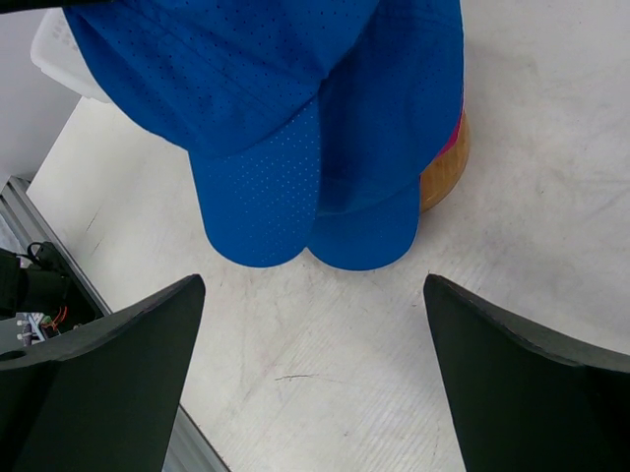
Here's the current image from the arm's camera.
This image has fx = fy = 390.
If you stretched a string from the surface at (x=262, y=314) straight to the surface at (x=365, y=166), how long would it be? Roughly is fine.
Approx. 10 inches
Give me the range from the camera to the surface at (x=406, y=147). Roughly is fine.
Approx. 9 inches
Tell me which of the surface at (x=34, y=25) and the surface at (x=262, y=314) sits nearer to the lens.
The surface at (x=262, y=314)
Can you tell how much farther the camera is from the surface at (x=22, y=191) than from the surface at (x=485, y=165)? Roughly is fine.
Approx. 14 inches
Depth reading at the surface at (x=359, y=204)? Roughly is fine.
Approx. 10 inches
Give the depth of the surface at (x=365, y=166) relative to the camera. Roughly is fine.
Approx. 9 inches
What's the length of the vector from the surface at (x=359, y=204) to the surface at (x=22, y=191)? Roughly is fine.
Approx. 29 inches
Length of the straight line joining the surface at (x=34, y=25) and the surface at (x=485, y=165)? Roughly is fine.
Approx. 29 inches
